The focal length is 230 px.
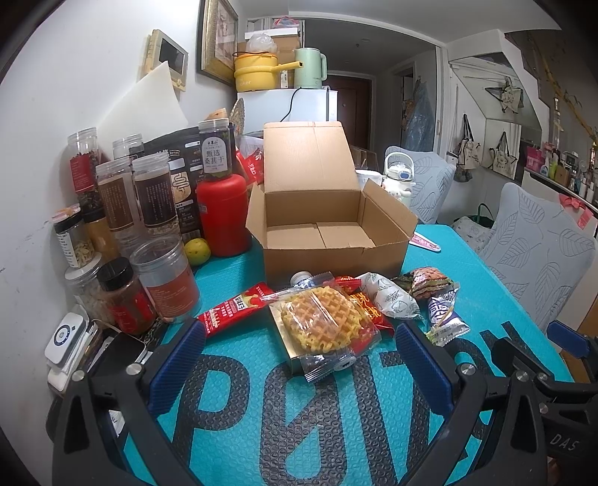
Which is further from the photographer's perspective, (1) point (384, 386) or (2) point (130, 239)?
(2) point (130, 239)

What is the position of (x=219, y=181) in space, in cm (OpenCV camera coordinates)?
(-14.2, -13.0, 38.9)

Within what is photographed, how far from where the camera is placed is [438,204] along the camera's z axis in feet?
2.154

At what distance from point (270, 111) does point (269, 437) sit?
1191 mm

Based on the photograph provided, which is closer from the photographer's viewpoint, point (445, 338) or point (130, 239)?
point (445, 338)

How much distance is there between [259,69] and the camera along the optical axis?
2.678 ft

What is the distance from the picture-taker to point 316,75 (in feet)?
2.953

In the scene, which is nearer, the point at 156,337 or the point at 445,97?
the point at 156,337

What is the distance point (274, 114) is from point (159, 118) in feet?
2.265

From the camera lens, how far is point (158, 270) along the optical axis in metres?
0.254

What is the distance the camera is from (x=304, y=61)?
844mm

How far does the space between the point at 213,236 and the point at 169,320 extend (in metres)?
0.192

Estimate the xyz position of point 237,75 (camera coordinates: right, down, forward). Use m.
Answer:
(-0.298, -0.874, 0.852)

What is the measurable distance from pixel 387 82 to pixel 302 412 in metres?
3.884

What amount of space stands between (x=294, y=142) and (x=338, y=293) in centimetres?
44.1

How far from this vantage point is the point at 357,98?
3.125m

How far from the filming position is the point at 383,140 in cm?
306.7

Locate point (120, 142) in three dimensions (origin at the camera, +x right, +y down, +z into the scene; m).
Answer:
(-0.289, -0.179, 0.257)

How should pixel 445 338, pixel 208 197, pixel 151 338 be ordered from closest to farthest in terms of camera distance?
pixel 445 338
pixel 151 338
pixel 208 197

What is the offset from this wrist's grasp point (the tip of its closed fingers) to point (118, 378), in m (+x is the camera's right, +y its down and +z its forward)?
(-0.063, 0.009, -0.077)

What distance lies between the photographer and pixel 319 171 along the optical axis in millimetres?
526

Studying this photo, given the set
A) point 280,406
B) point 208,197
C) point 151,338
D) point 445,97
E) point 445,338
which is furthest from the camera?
point 445,97

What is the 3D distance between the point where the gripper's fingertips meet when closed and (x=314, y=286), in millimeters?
165

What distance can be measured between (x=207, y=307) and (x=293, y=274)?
0.144 metres

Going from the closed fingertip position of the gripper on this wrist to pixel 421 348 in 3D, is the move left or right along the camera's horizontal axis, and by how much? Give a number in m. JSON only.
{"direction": "right", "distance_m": 0.052}

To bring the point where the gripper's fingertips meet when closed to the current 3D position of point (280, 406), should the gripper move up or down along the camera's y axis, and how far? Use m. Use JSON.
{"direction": "down", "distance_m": 0.127}

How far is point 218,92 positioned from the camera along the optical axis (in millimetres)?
858
